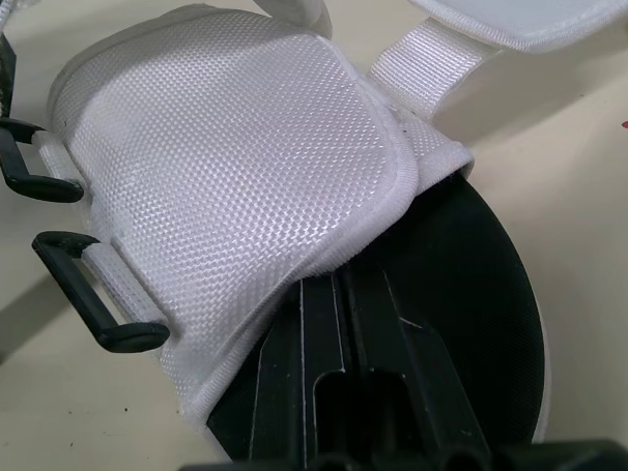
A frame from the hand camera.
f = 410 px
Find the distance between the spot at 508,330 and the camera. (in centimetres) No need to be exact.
9 centimeters

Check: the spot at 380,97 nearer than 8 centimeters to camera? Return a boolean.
false

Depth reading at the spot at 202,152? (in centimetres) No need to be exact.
10 centimeters

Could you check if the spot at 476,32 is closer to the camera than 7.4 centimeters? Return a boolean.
false

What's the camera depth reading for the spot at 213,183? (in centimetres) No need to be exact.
9 centimeters

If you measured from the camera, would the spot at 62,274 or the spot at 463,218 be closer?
the spot at 62,274

